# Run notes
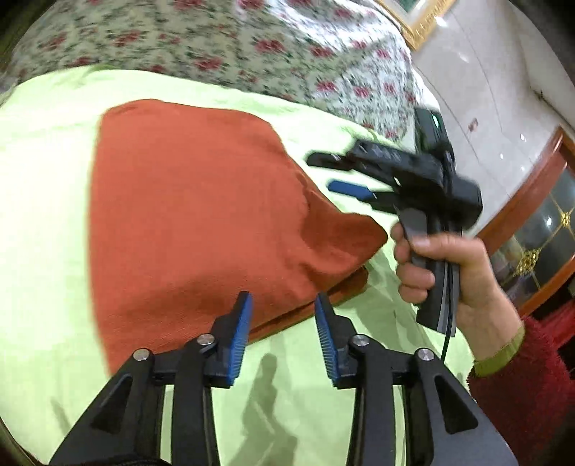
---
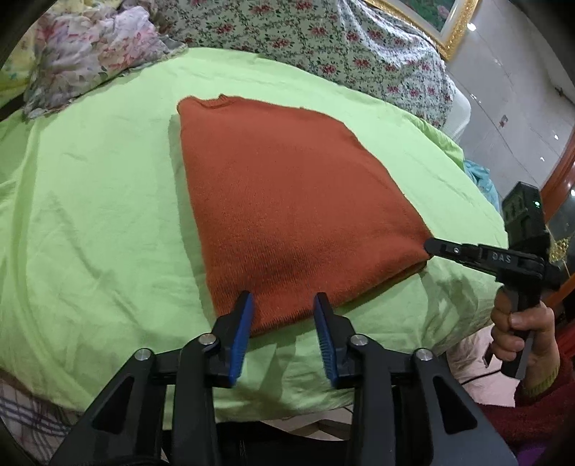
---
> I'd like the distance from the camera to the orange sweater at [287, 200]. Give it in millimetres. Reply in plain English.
It's roughly 178 millimeters from the lens.
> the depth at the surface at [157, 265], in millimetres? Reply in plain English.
139 millimeters from the camera.
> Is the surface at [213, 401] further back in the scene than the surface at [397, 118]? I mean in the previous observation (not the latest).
no
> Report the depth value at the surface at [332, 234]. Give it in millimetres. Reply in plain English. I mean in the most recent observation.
Maybe 174 millimeters.
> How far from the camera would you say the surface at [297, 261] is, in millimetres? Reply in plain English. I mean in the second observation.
Its depth is about 154 millimeters.
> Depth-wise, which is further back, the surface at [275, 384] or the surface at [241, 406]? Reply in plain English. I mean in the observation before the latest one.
The surface at [275, 384].
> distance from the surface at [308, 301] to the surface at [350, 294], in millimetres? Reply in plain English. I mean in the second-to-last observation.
~58 millimeters
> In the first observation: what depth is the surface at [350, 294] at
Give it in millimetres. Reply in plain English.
That's 223 millimeters.
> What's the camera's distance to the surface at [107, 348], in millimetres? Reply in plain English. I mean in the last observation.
It's about 94 millimeters away.
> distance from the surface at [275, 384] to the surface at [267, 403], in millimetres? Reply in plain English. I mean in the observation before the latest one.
Somewhere around 18 millimeters.
